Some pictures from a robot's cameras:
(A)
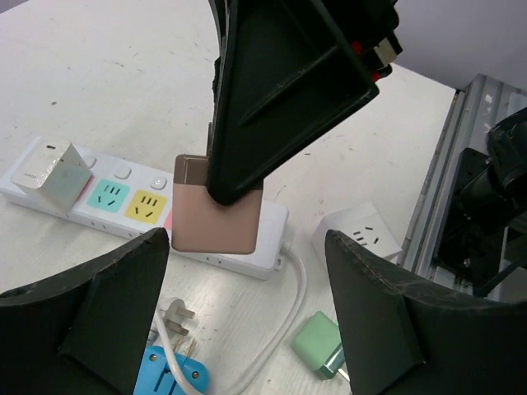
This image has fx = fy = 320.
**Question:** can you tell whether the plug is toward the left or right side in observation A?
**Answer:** left

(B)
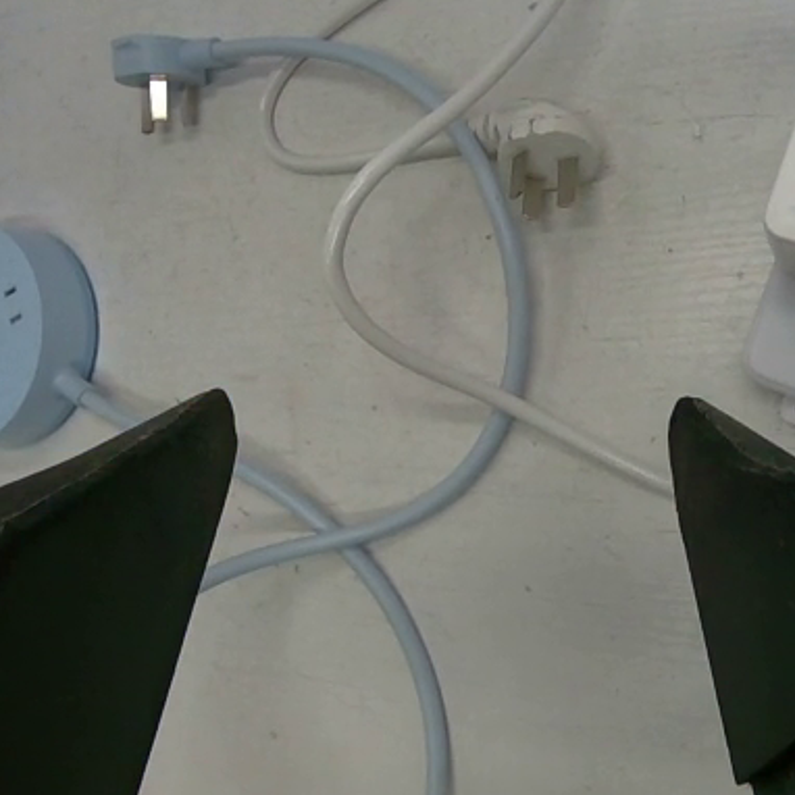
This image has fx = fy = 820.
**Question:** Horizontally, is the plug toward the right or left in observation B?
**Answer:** right

